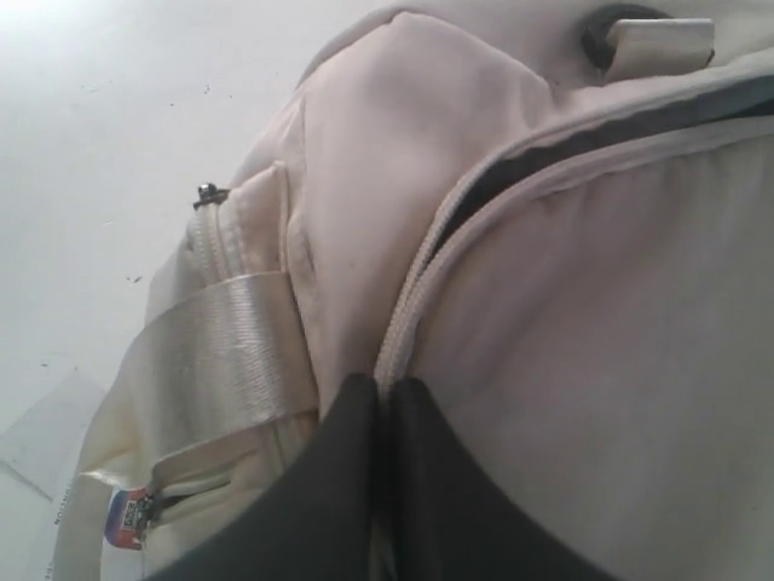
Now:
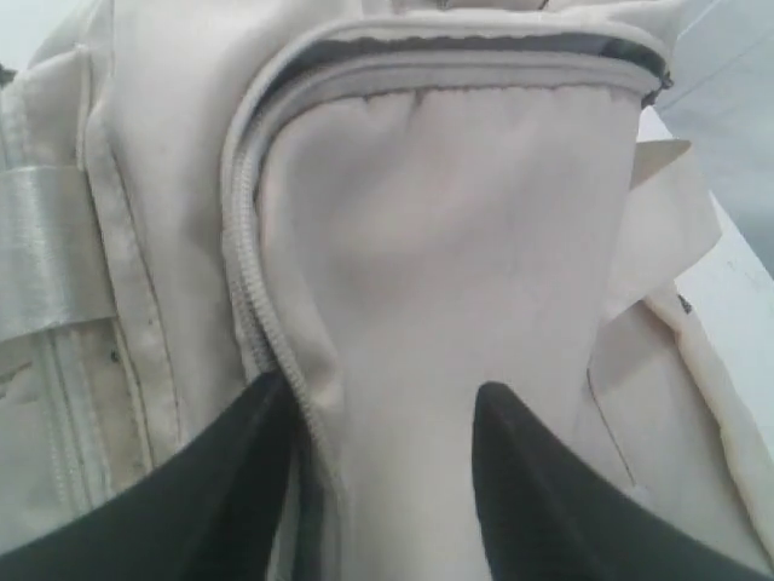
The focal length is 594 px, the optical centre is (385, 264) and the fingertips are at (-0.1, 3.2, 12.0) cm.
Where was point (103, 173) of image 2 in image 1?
[302, 275]
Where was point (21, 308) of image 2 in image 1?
[243, 403]
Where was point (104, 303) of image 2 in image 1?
[313, 394]
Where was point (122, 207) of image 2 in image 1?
[319, 305]
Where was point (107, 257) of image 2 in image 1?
[309, 351]
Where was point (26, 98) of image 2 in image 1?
[239, 213]
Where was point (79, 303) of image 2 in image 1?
[292, 395]
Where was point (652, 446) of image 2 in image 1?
out of view
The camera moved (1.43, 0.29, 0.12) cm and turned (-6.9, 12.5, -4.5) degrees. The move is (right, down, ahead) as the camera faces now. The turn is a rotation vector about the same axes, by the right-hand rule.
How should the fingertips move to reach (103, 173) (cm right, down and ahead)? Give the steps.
Match in image 1: (302, 275)
Lens distortion: small
With the camera's turn undone = (302, 275) rotated by (6.9, -12.5, 4.5) degrees = (165, 189)
Parallax in x = 165 - 103 = 62 px
Pixels from centre = 165 - 385 = -220 px
Depth = (focal length × move right - pixels from centre × move ahead) / parallax = (594 × 1.43 - (-220) × 0.12) / 62 = (849.42 - (-26.4)) / 62 = 875.82 / 62 = 14.1 cm
Right of the camera = (x - centre x) × depth / focal length = (103 - 385) × 14.1 / 594 = -6.7 cm
Down from the camera = (y - centre y) × depth / focal length = (173 - 264) × 14.1 / 594 = -2.2 cm
From the fingertips = (right, down, depth) - fingertips = (-6.7, -2.2, 14.1) - (-0.1, 3.2, 12.0) = (-6.6, -5.4, 2.1) cm
Would the fingertips close on that exact spot? no
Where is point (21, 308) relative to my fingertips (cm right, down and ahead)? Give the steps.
Match in image 1: (243, 403)
Lens distortion: small
With the camera's turn undone = (243, 403) rotated by (6.9, -12.5, 4.5) degrees = (92, 320)
Parallax in x = 92 - 21 = 71 px
Pixels from centre = 92 - 385 = -293 px
Depth = (focal length × move right - pixels from centre × move ahead) / parallax = (594 × 1.43 - (-293) × 0.12) / 71 = (849.42 - (-35.16)) / 71 = 884.58 / 71 = 12.5 cm
Right of the camera = (x - centre x) × depth / focal length = (21 - 385) × 12.5 / 594 = -7.7 cm
Down from the camera = (y - centre y) × depth / focal length = (308 - 264) × 12.5 / 594 = 0.9 cm
From the fingertips = (right, down, depth) - fingertips = (-7.7, 0.9, 12.5) - (-0.1, 3.2, 12.0) = (-7.6, -2.3, 0.5) cm
Would the fingertips close on that exact spot? no
